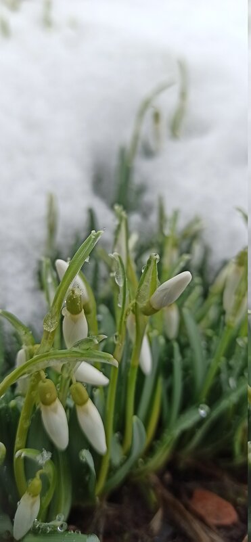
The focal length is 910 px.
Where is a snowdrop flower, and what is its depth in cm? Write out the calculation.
Position in the image: (88, 418)
Opposite edges: (75, 384), (103, 454)
Span in pixels = √((103 - 75)² + (454 - 384)²) = 75 px
Real span ≈ 2.4 cm
Distance from the camera = focal length · real span / span in pixels = 910 · 2.4 / 75 = 29.1 cm
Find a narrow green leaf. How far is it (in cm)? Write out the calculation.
Position in the image: (69, 279)
Opposite edges: (44, 329), (93, 231)
Span in pixels = √((93 - 44)² + (329 - 231)²) = 110 px
Real span ≈ 3.2 cm
Distance from the camera = focal length · real span / span in pixels = 910 · 3.2 / 110 = 26.5 cm
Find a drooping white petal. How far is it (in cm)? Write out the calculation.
Position in the image: (55, 423)
Opposite edges: (50, 404), (63, 449)
Span in pixels = √((63 - 50)² + (449 - 404)²) = 47 px
Real span ≈ 1.5 cm
Distance from the camera = focal length · real span / span in pixels = 910 · 1.5 / 47 = 29.0 cm
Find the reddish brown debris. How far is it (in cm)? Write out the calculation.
Position in the image: (213, 508)
Opposite edges: (193, 496), (236, 522)
Span in pixels = √((236 - 193)² + (522 - 496)²) = 50 px
Real span ≈ 1.9 cm
Distance from the camera = focal length · real span / span in pixels = 910 · 1.9 / 50 = 34.6 cm
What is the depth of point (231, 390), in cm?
36.7
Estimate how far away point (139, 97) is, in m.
0.455
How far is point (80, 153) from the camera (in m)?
0.437
